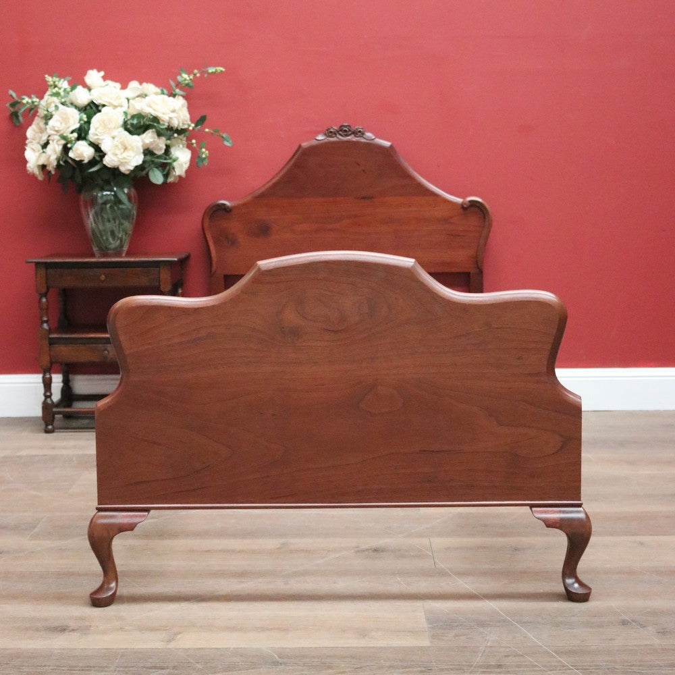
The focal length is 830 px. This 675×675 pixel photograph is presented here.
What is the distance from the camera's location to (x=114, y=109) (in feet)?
10.2

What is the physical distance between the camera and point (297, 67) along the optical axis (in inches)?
132

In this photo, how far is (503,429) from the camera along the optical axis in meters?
1.67

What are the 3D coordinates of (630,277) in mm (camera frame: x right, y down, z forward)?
(1220, -251, 3465)

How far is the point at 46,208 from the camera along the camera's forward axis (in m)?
3.42

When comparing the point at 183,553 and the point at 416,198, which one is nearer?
the point at 183,553

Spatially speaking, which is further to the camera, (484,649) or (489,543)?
(489,543)

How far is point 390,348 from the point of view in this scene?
164 centimetres

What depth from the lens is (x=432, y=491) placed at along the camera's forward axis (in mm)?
1683

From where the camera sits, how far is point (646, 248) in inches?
136

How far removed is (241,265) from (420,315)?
5.89 feet

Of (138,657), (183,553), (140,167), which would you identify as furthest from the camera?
(140,167)

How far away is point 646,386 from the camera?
350 cm

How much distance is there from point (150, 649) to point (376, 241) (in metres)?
2.04

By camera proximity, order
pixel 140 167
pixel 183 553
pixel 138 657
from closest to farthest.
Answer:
pixel 138 657 < pixel 183 553 < pixel 140 167

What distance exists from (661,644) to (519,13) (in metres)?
2.56

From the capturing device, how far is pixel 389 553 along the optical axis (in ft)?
6.70

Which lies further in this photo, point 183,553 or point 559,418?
point 183,553

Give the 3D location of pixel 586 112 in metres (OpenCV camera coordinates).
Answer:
(1.01, -0.91, 3.36)

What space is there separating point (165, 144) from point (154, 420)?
71.4 inches

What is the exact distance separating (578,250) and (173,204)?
1.68 meters

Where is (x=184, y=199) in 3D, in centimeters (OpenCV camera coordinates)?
(-63, -57, 343)

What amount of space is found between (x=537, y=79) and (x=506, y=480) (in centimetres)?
217
